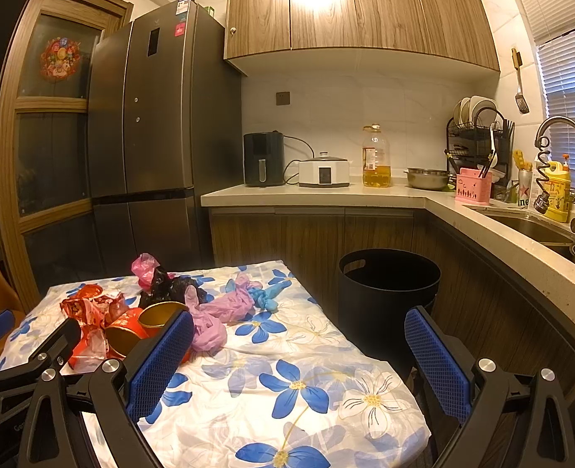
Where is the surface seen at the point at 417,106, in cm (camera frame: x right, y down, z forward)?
(79.8, -79.6, 131.2)

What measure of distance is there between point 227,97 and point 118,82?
633 millimetres

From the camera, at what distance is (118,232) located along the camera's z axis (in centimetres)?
114.9

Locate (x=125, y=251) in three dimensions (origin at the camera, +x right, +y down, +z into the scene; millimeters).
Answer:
(-859, 86, 1170)

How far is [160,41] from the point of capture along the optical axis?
2.711 feet

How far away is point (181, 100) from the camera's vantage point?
0.898m

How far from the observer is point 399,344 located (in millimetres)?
441

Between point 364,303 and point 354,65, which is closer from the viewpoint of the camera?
point 364,303

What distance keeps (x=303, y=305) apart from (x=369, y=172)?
3.216ft

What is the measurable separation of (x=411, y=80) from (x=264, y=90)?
0.936 m

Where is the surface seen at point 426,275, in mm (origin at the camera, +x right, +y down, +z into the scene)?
(319, 95, 528)

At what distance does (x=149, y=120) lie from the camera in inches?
37.15

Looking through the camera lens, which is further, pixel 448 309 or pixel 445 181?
pixel 445 181

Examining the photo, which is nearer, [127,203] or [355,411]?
[355,411]

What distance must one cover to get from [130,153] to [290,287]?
38.55 inches

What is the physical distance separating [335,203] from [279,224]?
253 mm

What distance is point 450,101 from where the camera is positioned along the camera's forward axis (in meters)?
1.244

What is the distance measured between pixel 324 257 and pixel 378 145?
667 mm

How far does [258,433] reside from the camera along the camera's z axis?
0.241 metres

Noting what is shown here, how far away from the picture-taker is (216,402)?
28.0cm

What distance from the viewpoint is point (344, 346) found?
0.389 meters

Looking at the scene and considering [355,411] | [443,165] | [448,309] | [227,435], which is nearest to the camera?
[227,435]

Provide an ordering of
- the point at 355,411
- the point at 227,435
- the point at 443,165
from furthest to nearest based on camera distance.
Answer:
the point at 443,165 > the point at 355,411 > the point at 227,435
